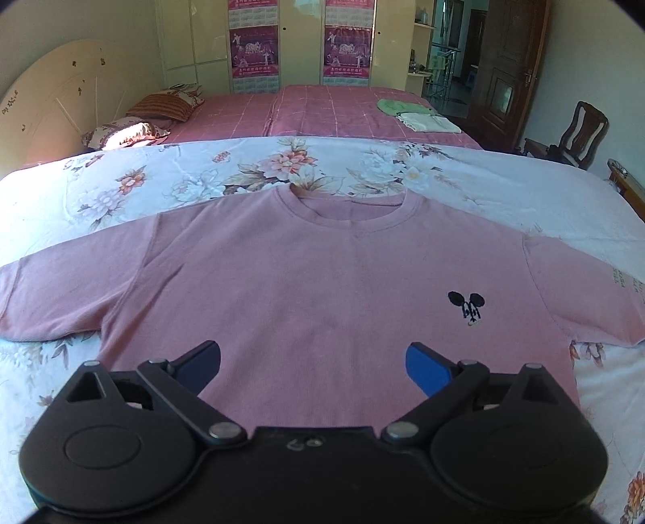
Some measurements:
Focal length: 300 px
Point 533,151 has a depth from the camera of 175.6 centimeters.
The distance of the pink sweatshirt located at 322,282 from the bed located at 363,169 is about 25.0 centimeters.
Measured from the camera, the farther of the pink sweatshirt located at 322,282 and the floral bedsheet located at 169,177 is the floral bedsheet.
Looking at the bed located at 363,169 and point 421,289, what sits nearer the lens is point 421,289.
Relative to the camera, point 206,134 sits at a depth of 130.3 centimeters.
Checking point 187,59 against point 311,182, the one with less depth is point 311,182.
